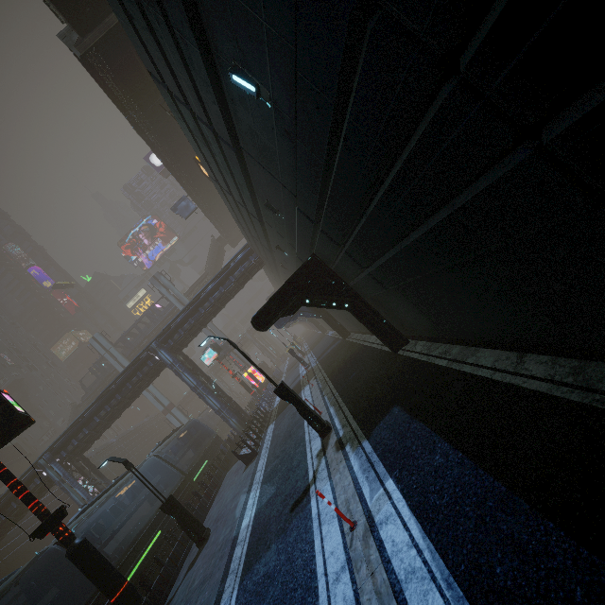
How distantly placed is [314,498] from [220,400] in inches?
936

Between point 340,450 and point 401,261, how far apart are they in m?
5.97

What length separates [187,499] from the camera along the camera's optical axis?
62.0ft

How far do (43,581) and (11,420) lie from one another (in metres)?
7.72

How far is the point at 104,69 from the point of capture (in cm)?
1889

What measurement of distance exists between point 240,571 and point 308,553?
342cm

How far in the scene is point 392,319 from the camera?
11.6m

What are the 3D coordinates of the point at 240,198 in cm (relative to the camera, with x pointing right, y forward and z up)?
(-280, 1368, 472)

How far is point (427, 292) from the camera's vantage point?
7246 millimetres

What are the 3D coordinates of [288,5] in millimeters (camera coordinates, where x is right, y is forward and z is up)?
(-164, 3613, 3551)

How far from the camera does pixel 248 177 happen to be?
10.5m

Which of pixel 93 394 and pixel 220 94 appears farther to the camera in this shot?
pixel 93 394

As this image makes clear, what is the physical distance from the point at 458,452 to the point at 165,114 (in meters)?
30.1

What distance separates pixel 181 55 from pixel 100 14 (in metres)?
17.6

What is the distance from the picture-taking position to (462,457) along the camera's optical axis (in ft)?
16.5

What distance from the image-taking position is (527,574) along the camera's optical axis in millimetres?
3141

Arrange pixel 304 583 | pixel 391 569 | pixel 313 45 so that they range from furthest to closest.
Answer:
pixel 304 583 → pixel 391 569 → pixel 313 45

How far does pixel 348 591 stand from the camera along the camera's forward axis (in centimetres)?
490

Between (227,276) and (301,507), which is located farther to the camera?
(227,276)

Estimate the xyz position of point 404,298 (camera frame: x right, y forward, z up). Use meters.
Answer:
(2.96, 8.80, 0.12)

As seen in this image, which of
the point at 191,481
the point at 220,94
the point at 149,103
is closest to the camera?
the point at 220,94

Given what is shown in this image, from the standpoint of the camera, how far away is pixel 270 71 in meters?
4.91

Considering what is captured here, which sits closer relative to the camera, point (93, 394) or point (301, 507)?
point (301, 507)
